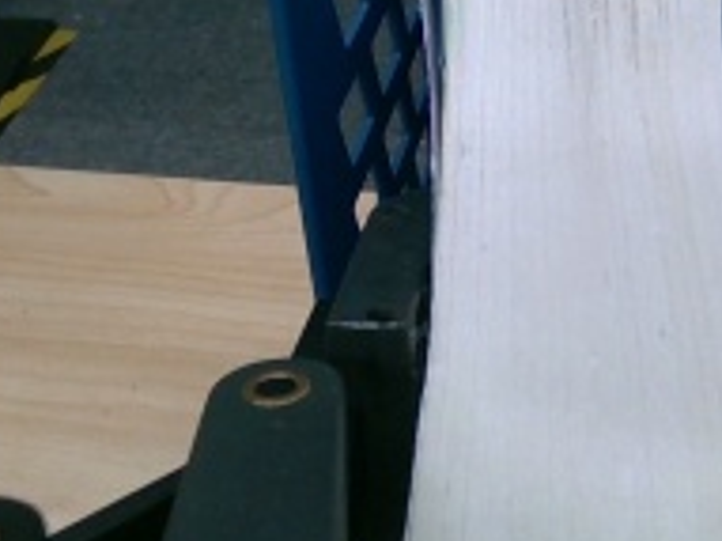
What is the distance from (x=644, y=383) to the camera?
72 millimetres

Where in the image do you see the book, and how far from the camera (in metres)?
(610, 217), 0.083 metres

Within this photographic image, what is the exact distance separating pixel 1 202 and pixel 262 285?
0.525 feet

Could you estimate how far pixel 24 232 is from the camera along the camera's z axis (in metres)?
0.442

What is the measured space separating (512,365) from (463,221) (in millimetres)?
17

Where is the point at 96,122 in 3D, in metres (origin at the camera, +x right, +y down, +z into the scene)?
(-0.414, -0.238, 1.379)

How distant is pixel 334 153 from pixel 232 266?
28.7 cm

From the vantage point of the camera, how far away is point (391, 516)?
7.8 cm

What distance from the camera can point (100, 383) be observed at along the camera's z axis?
37.9 centimetres

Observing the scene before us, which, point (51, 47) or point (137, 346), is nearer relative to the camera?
point (137, 346)

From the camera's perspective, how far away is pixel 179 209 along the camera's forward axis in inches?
16.93

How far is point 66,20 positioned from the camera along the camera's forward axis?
1567mm

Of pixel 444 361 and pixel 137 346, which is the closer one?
pixel 444 361

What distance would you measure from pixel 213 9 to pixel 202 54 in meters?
0.126

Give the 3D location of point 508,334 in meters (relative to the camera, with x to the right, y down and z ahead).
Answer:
(0.014, 0.006, 0.078)

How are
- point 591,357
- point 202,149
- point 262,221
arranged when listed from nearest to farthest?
point 591,357 < point 262,221 < point 202,149

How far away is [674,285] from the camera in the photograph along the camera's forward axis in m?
0.078

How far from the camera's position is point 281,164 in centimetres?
124.1
